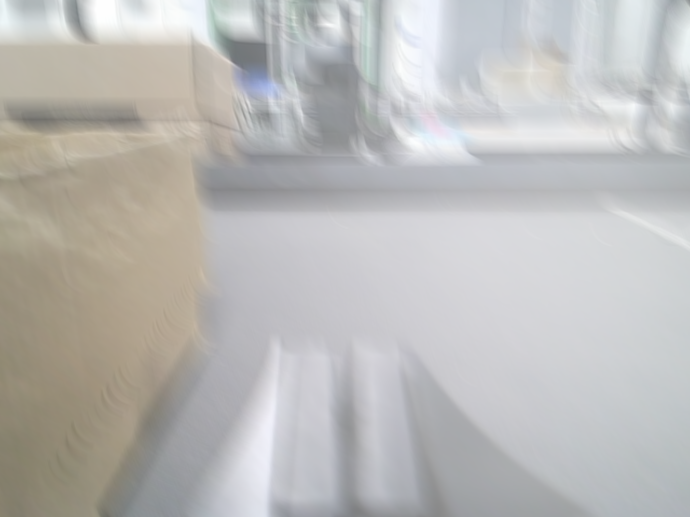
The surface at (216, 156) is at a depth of 61.8 inches.
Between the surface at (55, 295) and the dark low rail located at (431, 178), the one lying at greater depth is the dark low rail located at (431, 178).
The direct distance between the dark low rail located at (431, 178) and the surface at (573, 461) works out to 30.4 inches.
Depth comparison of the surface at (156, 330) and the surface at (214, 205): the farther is the surface at (214, 205).
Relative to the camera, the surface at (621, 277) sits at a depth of 24.7 inches.
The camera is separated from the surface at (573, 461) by 12.9 inches.
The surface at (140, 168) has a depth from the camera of 14.0 inches.
